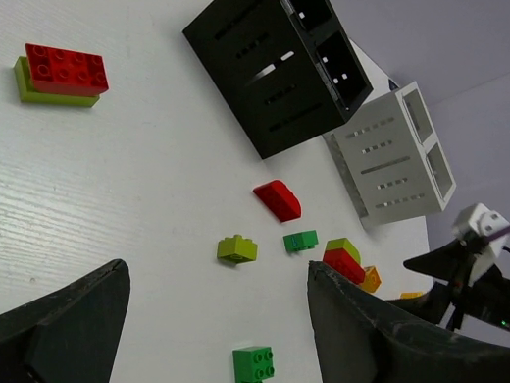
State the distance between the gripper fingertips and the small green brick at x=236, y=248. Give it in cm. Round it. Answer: About 26 cm from the small green brick at x=236, y=248.
